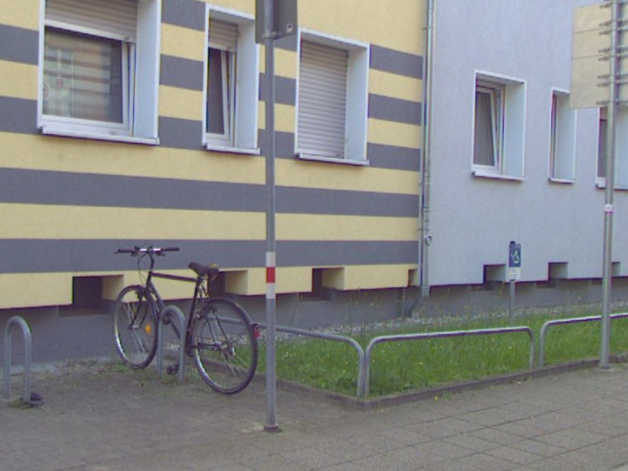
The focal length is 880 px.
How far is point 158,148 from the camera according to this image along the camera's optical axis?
8.01m

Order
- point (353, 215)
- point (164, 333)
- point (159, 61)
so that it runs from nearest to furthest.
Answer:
point (164, 333), point (159, 61), point (353, 215)

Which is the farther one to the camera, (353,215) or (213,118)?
(353,215)

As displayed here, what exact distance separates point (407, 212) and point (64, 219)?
5033 mm

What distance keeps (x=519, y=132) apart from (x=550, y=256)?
186 cm

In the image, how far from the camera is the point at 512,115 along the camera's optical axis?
13.2 m

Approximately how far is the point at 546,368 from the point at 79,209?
4.44 m

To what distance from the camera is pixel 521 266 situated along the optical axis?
1200cm

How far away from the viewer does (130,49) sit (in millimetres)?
8236

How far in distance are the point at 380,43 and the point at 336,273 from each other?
8.72ft

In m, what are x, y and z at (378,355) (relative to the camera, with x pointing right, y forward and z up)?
(0.52, 7.68, -0.98)

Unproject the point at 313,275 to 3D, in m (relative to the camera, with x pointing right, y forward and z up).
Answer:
(-0.03, 9.82, -0.42)

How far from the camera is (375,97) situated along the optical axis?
1050 cm

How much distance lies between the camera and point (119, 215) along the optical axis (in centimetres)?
769

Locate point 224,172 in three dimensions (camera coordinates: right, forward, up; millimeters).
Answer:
(-902, 8667, 604)

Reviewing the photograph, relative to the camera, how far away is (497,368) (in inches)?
318

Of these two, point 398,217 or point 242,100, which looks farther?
point 398,217

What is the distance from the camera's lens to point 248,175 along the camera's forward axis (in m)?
8.96

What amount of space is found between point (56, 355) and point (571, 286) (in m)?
9.37

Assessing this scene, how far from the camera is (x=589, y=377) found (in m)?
8.20

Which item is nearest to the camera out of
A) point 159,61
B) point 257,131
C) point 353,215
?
point 159,61

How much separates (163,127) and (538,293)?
24.7 feet

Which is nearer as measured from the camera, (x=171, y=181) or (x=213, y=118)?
(x=171, y=181)
